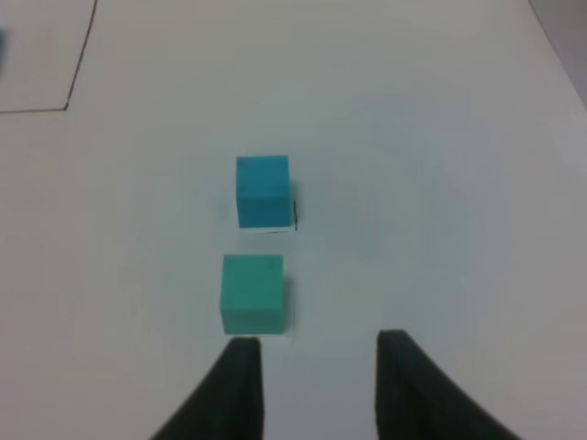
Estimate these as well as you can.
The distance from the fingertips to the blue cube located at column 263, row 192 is 29 centimeters.
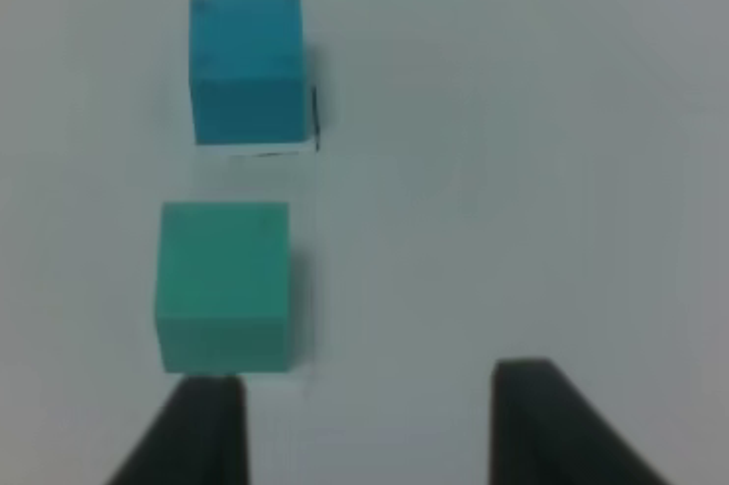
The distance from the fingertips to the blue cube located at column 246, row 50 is 30 centimeters.
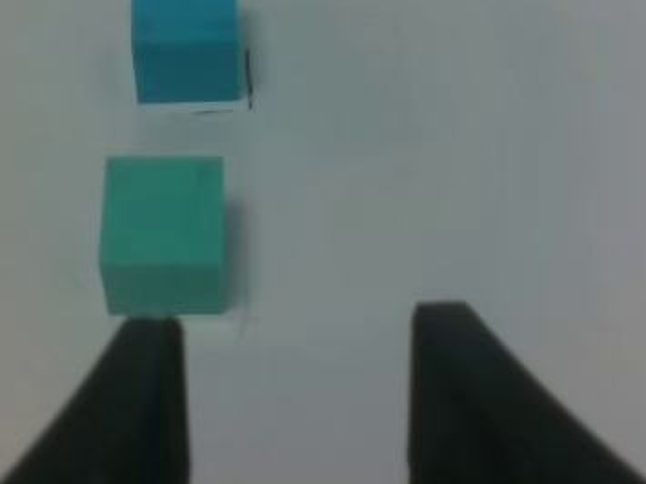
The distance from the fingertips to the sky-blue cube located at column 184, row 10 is 30 centimeters.
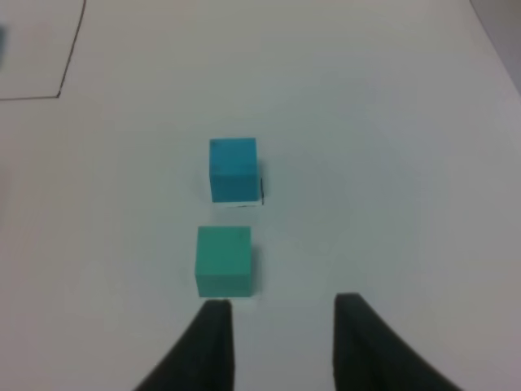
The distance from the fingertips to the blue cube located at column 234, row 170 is 29 centimeters.
